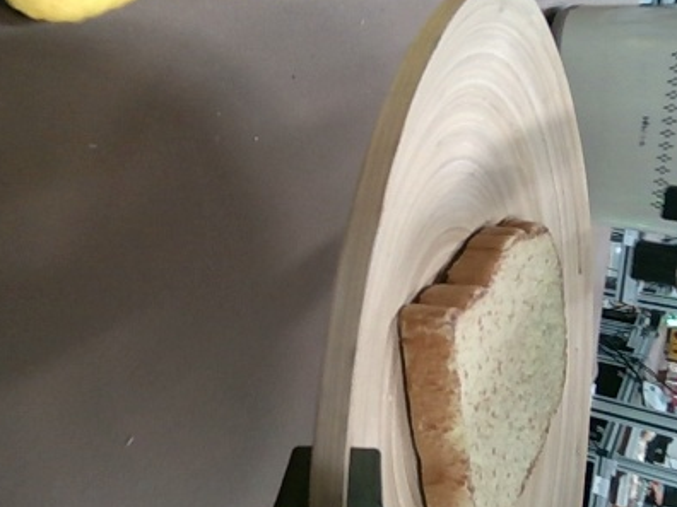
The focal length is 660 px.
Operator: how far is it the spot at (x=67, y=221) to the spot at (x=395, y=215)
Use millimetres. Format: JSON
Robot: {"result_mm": 124}
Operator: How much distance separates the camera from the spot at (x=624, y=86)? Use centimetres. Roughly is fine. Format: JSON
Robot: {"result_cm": 68}
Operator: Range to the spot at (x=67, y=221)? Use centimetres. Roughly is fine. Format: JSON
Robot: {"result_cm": 25}
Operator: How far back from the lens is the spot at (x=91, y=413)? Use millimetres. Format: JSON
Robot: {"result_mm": 272}
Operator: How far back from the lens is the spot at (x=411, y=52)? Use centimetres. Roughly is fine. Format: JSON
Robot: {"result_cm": 19}
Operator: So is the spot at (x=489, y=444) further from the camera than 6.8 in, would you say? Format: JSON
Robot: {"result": true}
